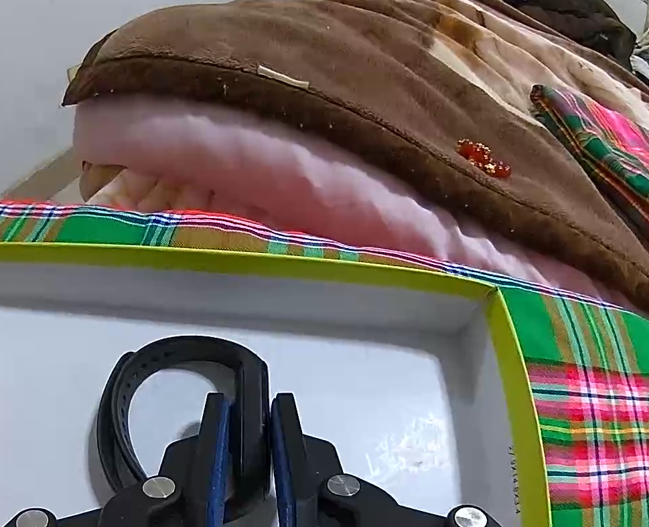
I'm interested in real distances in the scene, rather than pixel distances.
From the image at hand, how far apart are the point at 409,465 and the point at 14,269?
168 millimetres

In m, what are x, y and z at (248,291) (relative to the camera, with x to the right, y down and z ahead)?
(-0.027, 0.010, 0.144)

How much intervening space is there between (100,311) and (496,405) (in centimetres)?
15.3

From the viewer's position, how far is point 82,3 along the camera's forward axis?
2.404 feet

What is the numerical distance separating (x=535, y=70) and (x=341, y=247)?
0.637 metres

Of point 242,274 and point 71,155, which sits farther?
point 71,155

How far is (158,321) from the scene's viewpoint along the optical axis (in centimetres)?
14.7

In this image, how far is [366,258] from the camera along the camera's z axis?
0.181 metres

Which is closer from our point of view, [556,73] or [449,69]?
[449,69]

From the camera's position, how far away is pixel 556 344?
0.171 meters

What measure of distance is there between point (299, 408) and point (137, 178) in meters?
0.266

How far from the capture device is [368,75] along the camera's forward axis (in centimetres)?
32.9

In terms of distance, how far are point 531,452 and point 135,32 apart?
41.2cm

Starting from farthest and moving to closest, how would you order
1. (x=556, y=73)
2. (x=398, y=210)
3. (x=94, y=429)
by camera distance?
(x=556, y=73)
(x=398, y=210)
(x=94, y=429)

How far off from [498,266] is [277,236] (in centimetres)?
16.9

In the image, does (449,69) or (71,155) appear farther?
(71,155)

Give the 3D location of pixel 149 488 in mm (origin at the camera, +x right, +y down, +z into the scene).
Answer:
(-34, 45, 68)

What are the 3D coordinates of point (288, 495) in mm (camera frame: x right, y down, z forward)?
(-6, 48, 75)

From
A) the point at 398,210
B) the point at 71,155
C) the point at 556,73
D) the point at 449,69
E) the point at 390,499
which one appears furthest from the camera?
the point at 71,155

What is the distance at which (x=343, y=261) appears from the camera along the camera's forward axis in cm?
14.0

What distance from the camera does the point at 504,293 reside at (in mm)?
187

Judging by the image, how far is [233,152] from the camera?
27.5 cm

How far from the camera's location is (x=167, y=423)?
4.79 inches
